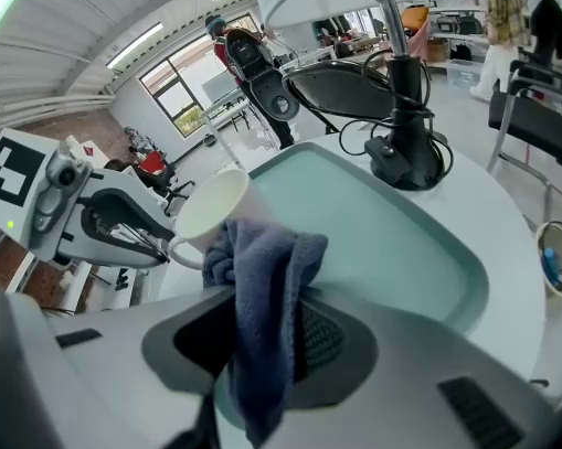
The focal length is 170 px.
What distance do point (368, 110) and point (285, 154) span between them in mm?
245

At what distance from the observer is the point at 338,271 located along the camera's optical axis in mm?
153

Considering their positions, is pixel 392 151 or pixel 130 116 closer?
pixel 392 151

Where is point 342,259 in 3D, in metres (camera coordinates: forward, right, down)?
(0.159, 0.059, 0.034)

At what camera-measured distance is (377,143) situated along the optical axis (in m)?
0.170

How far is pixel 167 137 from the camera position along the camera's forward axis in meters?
3.239

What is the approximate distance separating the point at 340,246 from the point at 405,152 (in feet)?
0.415

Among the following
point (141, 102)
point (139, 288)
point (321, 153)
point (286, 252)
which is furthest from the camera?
point (141, 102)

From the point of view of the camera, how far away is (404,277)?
125 mm

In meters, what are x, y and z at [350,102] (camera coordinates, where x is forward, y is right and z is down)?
(0.340, 0.183, -0.296)

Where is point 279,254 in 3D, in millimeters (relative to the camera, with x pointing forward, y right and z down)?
(92, 0, 16)

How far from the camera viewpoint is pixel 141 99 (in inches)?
98.47

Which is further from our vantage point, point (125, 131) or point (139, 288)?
point (125, 131)

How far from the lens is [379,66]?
210.3cm

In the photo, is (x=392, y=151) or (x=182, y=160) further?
(x=182, y=160)

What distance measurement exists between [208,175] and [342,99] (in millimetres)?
2410

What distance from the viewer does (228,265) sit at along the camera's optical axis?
0.106m

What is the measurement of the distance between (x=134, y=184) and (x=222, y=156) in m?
2.852

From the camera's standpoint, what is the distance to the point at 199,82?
9.334 feet

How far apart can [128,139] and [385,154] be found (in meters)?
4.930

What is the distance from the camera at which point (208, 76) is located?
2837 mm

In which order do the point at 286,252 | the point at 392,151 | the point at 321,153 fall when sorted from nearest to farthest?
the point at 286,252 → the point at 392,151 → the point at 321,153

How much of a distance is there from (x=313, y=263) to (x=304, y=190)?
160 millimetres
